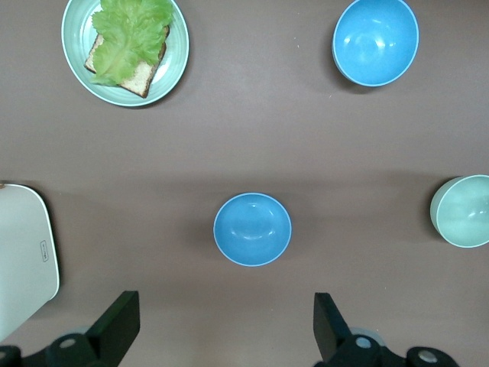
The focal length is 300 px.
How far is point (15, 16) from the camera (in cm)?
47.6
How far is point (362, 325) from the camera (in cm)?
61.5
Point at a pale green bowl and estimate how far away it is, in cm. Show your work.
Position in the image: (459, 210)
Opposite edges: (459, 177), (459, 246)
Size in the image = 246 - 177 = 69 px
True size ≈ 12.7 cm
Distance = focal length × true size / size in the image = 300 × 12.7 / 69 = 55.2 cm
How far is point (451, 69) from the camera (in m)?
0.511
